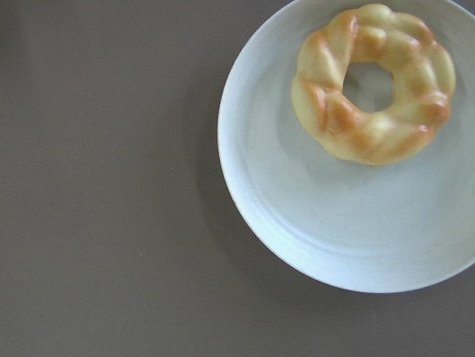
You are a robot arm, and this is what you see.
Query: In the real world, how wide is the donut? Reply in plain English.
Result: The width across the donut works out to 10.1 cm.
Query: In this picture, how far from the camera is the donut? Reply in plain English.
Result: In camera coordinates, the donut has a depth of 27.0 cm.
